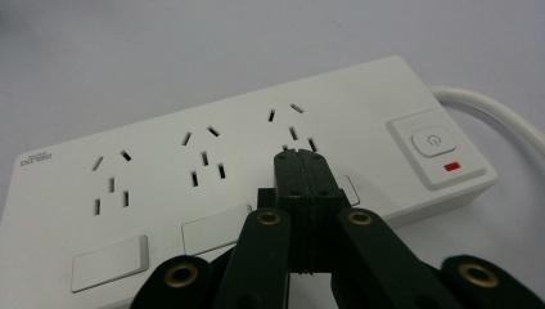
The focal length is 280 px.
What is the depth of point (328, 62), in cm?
19.3
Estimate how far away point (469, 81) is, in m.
0.176
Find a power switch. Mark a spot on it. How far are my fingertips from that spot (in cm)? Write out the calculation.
Where the fingertips would meet: at (293, 175), depth ≈ 11.2 cm
Power switch: at (433, 142), depth ≈ 12.5 cm
Ahead = object depth - fingertip depth = 12.5 - 11.2 = 1.3 cm
Right of the fingertips ≈ 6.4 cm
Down from the fingertips ≈ -1.4 cm
Total distance = sqrt(ahead^2 + right^2 + down^2) = sqrt(1.3^2 + 6.4^2 + (-1.4)^2) = 6.7 cm
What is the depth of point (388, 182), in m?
0.118
